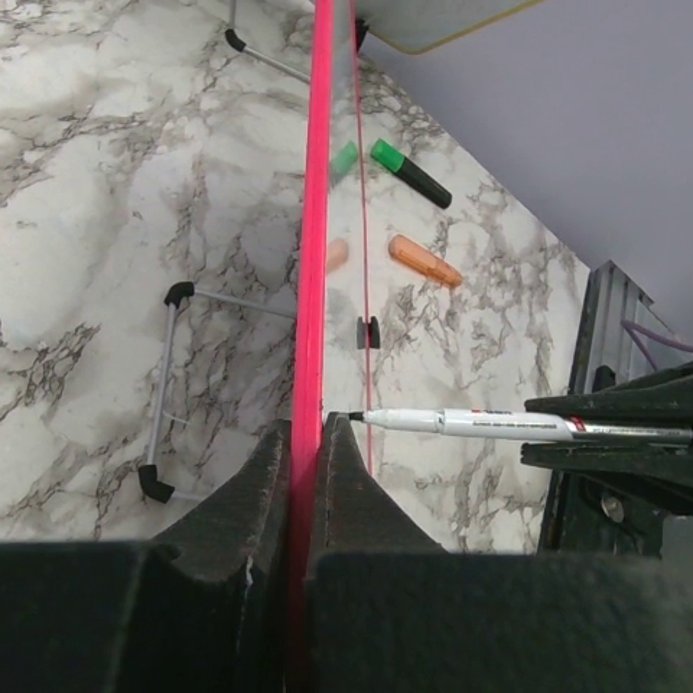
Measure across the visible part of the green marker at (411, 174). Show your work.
Physical size ≈ 10.5 cm
Edges: (374, 146), (449, 204)
Size in the image = √((449 - 374)² + (204 - 146)²) = 95 px
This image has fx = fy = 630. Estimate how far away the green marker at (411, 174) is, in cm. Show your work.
Depth = focal length × physical size / size in the image = 630 × 10.5 / 95 = 69.6 cm
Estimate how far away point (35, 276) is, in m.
0.386
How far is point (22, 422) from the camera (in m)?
0.341
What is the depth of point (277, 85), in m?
0.633
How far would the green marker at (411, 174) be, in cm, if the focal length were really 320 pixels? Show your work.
Depth = focal length × physical size / size in the image = 320 × 10.5 / 95 = 35.4 cm
